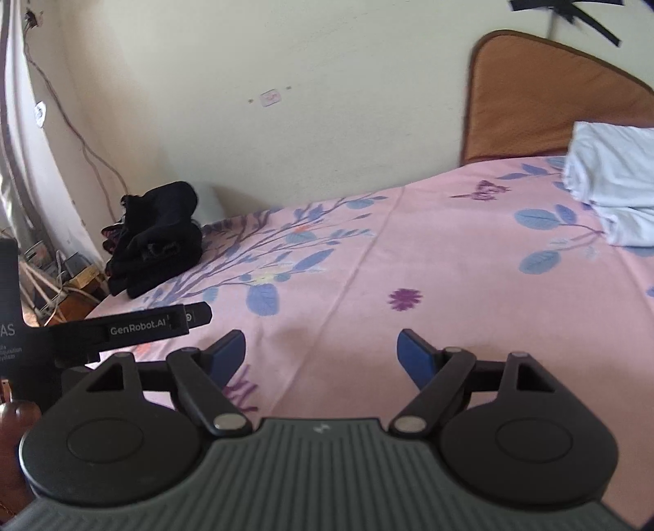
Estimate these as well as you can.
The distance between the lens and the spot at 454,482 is 0.043 m.
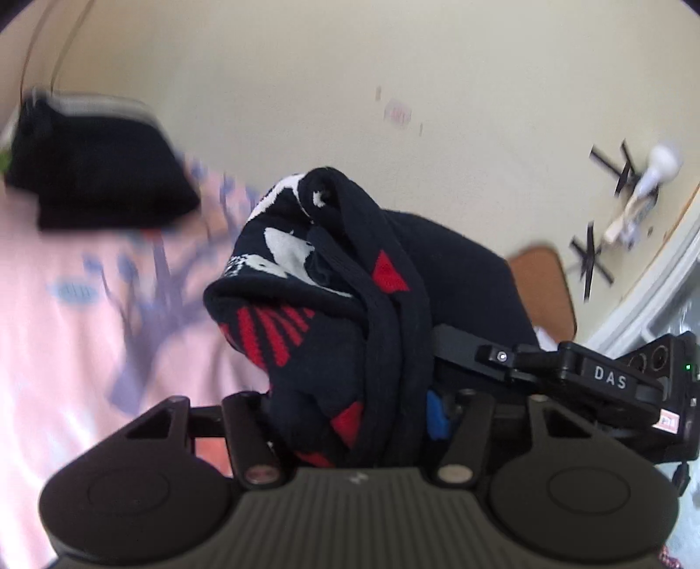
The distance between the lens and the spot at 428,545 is 0.039 m.
